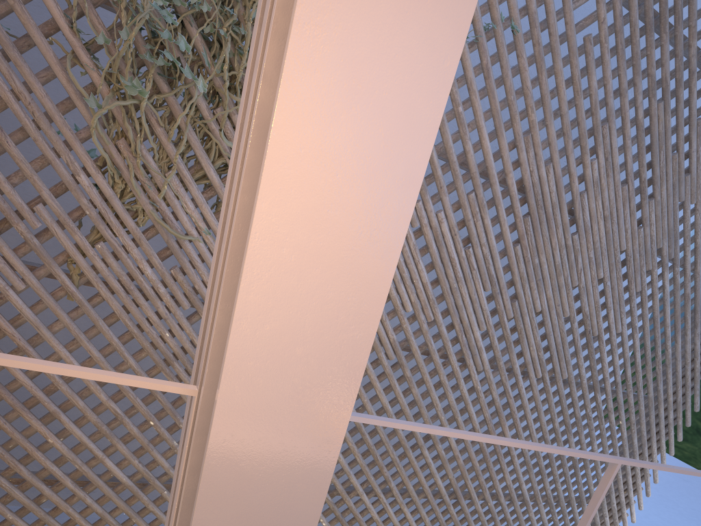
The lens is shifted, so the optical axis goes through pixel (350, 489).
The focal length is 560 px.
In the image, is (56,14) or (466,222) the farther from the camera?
(466,222)

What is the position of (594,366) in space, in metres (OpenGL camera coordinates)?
(1.36, 0.69, -3.15)

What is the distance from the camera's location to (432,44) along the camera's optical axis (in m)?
0.48

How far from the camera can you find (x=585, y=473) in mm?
3654

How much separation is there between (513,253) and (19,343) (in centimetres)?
203

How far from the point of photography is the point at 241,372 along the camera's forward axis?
22.1 inches

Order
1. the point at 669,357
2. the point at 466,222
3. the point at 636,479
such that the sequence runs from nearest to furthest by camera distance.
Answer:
1. the point at 466,222
2. the point at 669,357
3. the point at 636,479

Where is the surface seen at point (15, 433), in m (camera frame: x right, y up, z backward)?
(-1.17, 0.19, -1.97)

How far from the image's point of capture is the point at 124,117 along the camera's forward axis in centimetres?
167

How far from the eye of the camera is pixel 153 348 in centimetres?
204

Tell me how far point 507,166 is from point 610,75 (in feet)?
1.87

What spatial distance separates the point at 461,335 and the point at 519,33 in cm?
111

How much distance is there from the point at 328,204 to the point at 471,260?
215 centimetres

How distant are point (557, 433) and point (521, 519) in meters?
0.59

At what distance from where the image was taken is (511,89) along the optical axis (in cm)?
216

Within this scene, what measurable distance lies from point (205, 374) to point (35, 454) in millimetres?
1705

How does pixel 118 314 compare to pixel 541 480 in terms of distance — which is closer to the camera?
pixel 118 314

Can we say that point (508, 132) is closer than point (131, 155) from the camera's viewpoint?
No

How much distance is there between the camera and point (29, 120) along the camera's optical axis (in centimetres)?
158

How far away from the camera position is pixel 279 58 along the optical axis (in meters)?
0.51

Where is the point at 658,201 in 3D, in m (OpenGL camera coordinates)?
(1.52, 1.42, -2.77)

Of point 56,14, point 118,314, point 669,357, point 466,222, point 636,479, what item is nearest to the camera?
point 56,14

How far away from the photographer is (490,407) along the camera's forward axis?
119 inches
